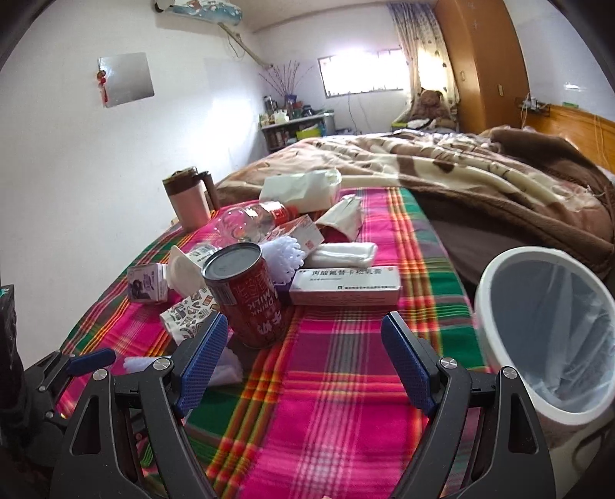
[request] The point at 341,433: less than 56 millimetres from camera? Return a boolean.
[reply] false
[request] Estimate depth: the point at 388,439. (Unit: millimetres)
[reply] about 109 millimetres
[request] Which one is more in the foreground, the point at 469,164 or the point at 141,141?
[reply] the point at 469,164
[request] Could you work out the distance between the point at 388,439 and the point at 469,164 in millimetres?
[reply] about 781 millimetres
[request] Which is farther from the spot the photo was taken from, the point at 229,364 or the point at 406,116?
[reply] the point at 406,116
[request] What depth does the camera see the point at 319,333 at in millimetres?
[reply] about 202 millimetres
[request] How long would a straight line from the point at 229,364 to the point at 341,433 be in millimetres?
[reply] about 98 millimetres
